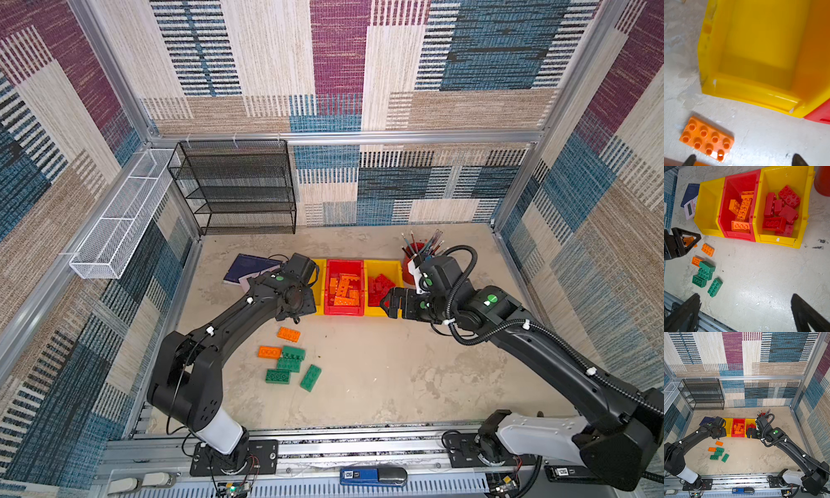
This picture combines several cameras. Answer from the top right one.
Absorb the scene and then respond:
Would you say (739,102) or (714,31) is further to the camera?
(739,102)

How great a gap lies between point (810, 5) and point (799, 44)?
0.049 metres

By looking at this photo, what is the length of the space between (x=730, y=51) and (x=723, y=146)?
115 mm

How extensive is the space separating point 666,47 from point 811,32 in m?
0.182

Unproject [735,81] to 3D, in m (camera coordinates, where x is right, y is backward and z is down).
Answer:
(-0.012, -0.147, -0.002)

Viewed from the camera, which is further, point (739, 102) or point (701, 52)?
point (739, 102)

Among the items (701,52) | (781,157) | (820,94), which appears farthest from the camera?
(781,157)

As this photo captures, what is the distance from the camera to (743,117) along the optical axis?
195mm

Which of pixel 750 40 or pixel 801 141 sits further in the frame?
pixel 801 141

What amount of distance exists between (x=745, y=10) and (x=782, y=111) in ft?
0.416

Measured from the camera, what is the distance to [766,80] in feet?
0.627

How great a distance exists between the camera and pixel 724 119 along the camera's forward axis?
0.193 meters

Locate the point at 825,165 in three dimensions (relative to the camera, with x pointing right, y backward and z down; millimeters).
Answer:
(115, -213, 112)

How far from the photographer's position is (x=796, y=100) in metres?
0.153

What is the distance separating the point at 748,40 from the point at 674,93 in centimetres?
11.6

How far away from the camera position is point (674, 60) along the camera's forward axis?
7.13 inches

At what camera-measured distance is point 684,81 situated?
7.26 inches

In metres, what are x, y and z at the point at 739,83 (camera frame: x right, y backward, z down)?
(-0.008, -0.146, 0.000)

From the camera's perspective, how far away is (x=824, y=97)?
0.132 meters

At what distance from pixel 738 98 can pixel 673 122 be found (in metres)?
0.098

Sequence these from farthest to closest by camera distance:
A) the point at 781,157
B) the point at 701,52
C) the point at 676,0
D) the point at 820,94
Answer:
the point at 781,157, the point at 676,0, the point at 820,94, the point at 701,52

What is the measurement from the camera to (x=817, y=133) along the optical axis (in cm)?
20.8

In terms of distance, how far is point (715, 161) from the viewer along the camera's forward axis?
0.197m
